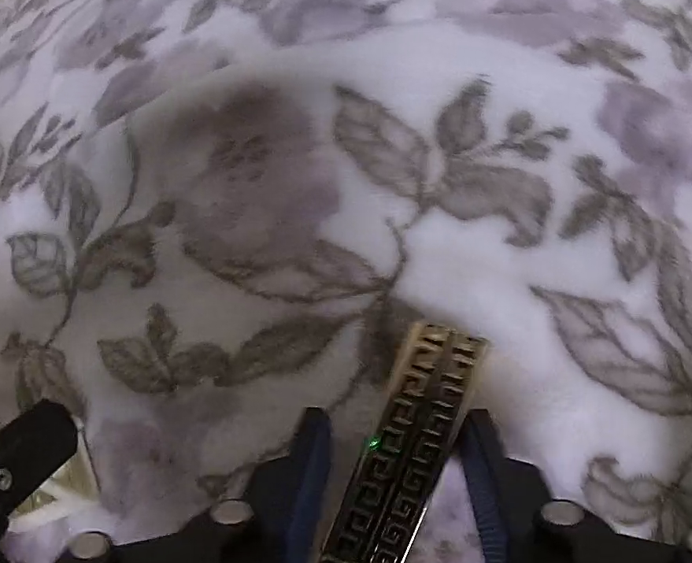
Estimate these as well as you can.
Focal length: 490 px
Q: Which one is closer up, the surface at (643, 194) or the bar clip at pixel (402, 476)?
A: The bar clip at pixel (402, 476)
Q: In this image, is the surface at (682, 404) over 53mm away from the camera? Yes or no?
A: Yes
Q: Along the viewing direction, how far away is the surface at (505, 20)?
A: 164mm
Q: How much distance lies between the bar clip at pixel (402, 476) and the surface at (682, 404), point to point?
A: 84mm
